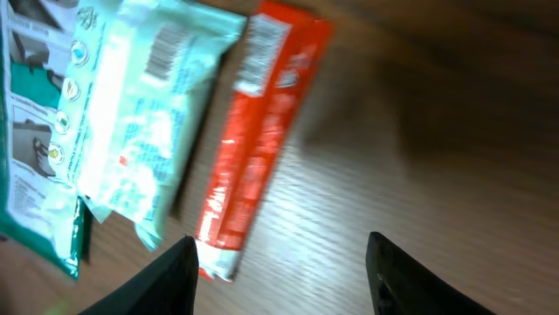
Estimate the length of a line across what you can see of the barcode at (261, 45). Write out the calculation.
Actual size ≈ 3.4 cm
Opposite edges: (243, 91), (272, 18)
Apparent size = √((272 − 243)² + (91 − 18)²) = 79 px
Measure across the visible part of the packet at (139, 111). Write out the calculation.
Actual size ≈ 7.2 cm
Opposite edges: (65, 82), (196, 133)
Apparent size = √((196 − 65)² + (133 − 82)²) = 141 px
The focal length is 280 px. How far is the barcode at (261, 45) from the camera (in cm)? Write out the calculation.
Depth = focal length × actual size ÷ apparent size = 280 × 3.4 ÷ 79 = 12.1 cm
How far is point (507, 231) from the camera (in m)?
0.114
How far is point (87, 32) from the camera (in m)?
0.134
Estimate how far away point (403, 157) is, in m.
0.121
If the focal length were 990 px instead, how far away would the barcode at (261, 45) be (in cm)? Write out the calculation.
Depth = focal length × actual size ÷ apparent size = 990 × 3.4 ÷ 79 = 42.6 cm
